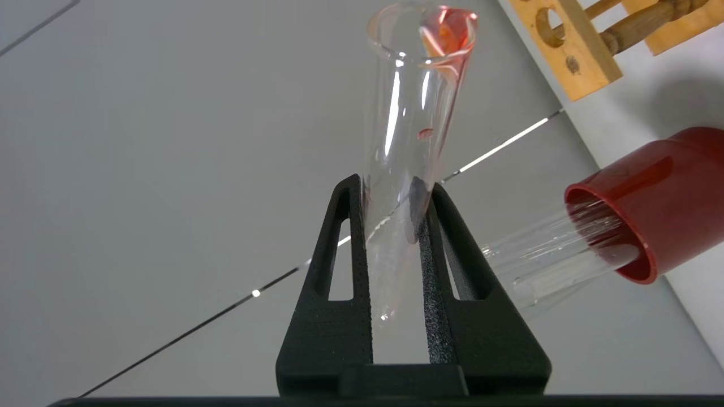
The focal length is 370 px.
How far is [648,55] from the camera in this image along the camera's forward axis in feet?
0.84

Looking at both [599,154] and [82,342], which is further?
[82,342]

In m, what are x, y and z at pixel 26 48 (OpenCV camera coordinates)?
(-0.376, -0.172, 0.410)

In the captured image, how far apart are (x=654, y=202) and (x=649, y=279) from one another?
5.5 cm

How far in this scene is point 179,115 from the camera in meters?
0.42

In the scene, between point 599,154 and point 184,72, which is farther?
point 184,72

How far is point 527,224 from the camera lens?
407 millimetres

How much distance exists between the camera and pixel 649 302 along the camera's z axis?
1.310ft

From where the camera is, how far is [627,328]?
40.2 centimetres

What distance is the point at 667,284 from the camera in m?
0.40

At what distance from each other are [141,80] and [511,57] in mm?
418

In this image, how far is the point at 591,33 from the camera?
17.7cm

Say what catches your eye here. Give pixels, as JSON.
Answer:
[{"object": "tube", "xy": [404, 163]}]

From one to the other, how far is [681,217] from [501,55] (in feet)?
0.82

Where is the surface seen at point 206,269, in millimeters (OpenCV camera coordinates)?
(-180, 81, 431)

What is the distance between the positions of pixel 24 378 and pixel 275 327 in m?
0.33

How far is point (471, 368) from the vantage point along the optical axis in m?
0.07
